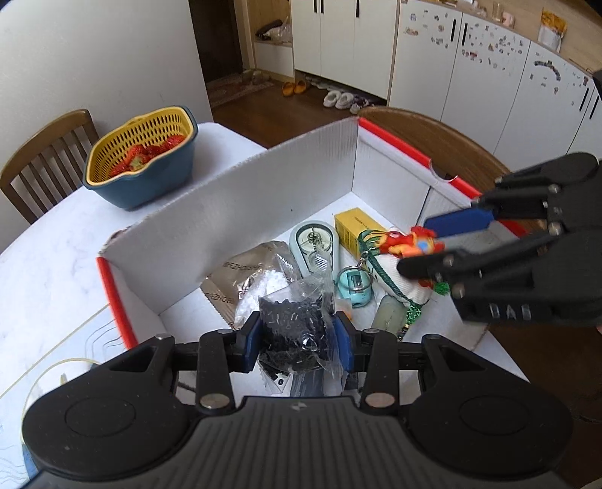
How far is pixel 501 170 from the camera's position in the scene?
1.137 ft

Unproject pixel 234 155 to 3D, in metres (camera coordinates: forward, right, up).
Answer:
(0.423, -0.100, 0.152)

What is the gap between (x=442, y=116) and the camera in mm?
1488

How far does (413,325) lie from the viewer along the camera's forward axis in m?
0.248

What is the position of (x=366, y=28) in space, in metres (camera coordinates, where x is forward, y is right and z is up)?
(1.432, 0.463, 1.516)

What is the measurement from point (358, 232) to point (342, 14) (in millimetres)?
2066

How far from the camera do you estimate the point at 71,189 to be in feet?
2.808

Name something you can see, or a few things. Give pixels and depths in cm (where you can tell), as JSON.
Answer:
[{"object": "yellow carton", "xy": [356, 228]}, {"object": "light blue sharpener keyring", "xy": [356, 286]}, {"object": "charm", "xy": [414, 243], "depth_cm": 18.6}, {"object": "silver foil packet", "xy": [241, 275], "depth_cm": 23.7}, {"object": "white cardboard box", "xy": [263, 181], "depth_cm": 25.5}, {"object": "pale green tape dispenser", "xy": [314, 241], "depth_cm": 29.1}]

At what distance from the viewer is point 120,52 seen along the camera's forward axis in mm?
714

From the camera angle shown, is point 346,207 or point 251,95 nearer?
point 346,207

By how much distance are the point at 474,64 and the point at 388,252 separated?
1656 mm

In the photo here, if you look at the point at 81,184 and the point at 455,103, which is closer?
the point at 81,184

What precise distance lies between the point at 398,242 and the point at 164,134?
420 mm

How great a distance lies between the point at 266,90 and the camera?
2.351 meters

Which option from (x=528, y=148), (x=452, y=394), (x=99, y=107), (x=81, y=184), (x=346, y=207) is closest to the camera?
(x=452, y=394)

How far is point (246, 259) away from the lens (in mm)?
249

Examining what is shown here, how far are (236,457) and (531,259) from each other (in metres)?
0.128

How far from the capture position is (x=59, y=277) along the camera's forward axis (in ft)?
0.978
